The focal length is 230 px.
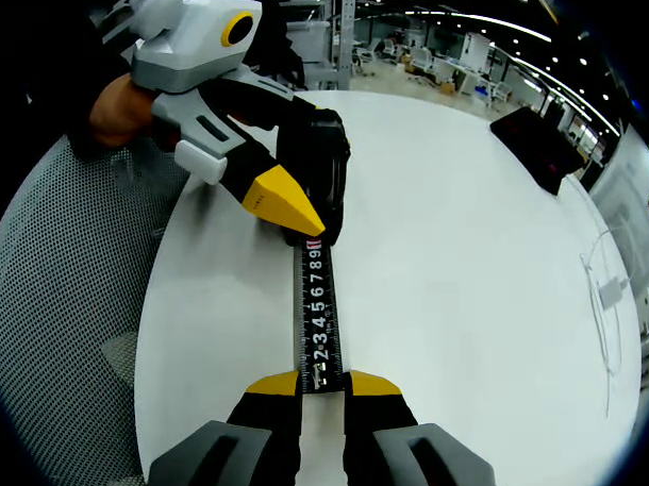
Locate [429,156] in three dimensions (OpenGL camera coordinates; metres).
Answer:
(0.138, 0.117, -0.262)

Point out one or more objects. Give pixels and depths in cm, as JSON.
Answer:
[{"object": "black tape measure case", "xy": [318, 169], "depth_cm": 13.5}]

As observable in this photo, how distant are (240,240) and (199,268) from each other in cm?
4.2

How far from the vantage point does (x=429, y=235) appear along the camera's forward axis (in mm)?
186

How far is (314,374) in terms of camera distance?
0.327 ft

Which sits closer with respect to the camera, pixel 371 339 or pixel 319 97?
pixel 371 339

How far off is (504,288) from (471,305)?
51 millimetres

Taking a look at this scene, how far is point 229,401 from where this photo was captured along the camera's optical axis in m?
0.11

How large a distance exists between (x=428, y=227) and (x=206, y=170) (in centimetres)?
18.2

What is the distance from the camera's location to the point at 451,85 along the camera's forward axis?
2.55m

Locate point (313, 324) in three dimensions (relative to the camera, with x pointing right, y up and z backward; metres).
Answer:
(-0.006, -0.045, -0.118)

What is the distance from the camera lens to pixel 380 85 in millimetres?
2427

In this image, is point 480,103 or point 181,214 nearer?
point 181,214

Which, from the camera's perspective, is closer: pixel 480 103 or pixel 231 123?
pixel 231 123

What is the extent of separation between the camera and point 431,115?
0.37 meters

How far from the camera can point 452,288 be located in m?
0.16

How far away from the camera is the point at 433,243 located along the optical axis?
7.15 inches

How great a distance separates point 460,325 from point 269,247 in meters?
0.16
